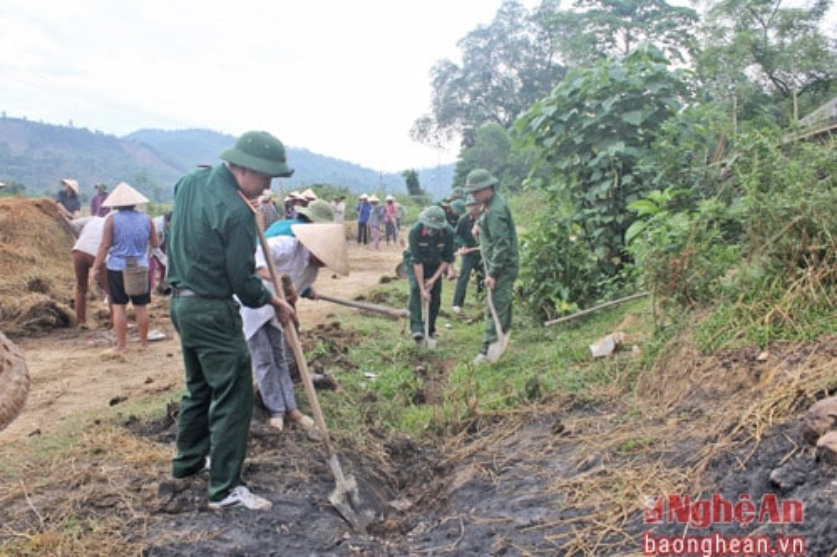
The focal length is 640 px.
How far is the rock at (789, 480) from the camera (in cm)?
267.8
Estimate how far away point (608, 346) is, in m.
5.482
